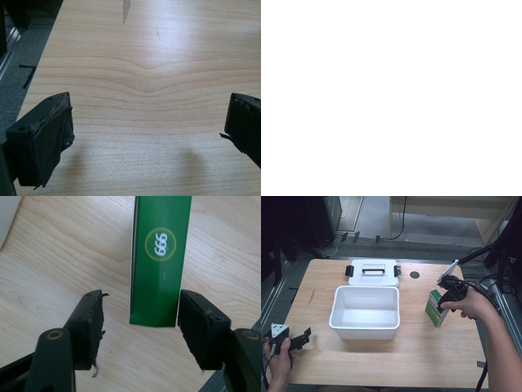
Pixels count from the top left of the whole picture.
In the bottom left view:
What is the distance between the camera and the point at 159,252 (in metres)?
0.088

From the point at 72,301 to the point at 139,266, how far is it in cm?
18.0

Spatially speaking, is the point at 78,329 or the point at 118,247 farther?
the point at 118,247

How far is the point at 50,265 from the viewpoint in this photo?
235mm

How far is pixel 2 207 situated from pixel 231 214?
0.880 feet

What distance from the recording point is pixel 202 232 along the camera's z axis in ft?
0.739

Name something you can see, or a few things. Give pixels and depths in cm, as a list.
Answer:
- green carton (157, 261): 8.9 cm

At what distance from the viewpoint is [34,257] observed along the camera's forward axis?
233mm

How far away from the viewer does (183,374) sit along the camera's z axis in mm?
271

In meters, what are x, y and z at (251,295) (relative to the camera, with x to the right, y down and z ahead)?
(0.165, 0.003, 0.244)

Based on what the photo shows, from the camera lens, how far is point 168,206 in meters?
0.083

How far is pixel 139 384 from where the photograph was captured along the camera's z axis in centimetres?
27.5

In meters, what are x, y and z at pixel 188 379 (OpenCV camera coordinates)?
(0.088, 0.131, 0.273)

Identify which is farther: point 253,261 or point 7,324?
point 7,324

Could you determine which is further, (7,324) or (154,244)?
(7,324)

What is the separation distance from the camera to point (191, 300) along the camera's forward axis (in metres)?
0.089

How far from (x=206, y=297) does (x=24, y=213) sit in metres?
0.263

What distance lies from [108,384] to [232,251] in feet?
0.857
